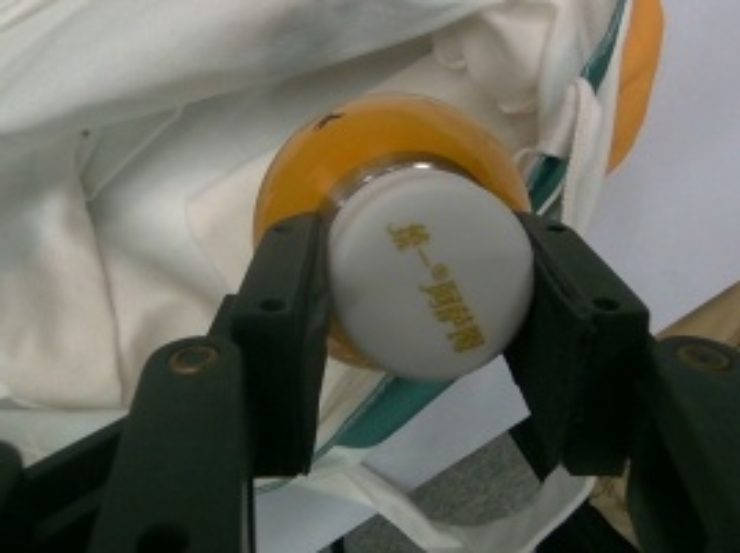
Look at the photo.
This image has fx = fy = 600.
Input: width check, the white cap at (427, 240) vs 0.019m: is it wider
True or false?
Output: True
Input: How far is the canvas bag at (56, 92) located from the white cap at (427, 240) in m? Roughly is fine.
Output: 0.14m
